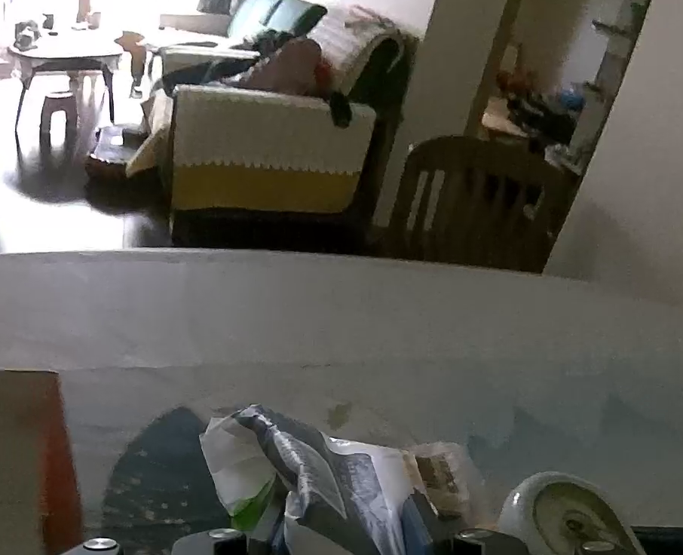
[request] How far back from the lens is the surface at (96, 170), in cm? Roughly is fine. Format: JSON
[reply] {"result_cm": 237}
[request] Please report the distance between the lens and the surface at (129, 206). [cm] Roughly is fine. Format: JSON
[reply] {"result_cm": 232}
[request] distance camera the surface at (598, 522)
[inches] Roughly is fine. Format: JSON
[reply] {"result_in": 7}
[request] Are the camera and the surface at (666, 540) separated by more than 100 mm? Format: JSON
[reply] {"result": true}
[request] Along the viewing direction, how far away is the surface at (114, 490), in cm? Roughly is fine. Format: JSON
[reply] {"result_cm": 32}
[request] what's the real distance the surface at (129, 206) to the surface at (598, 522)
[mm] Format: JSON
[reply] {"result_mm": 2410}
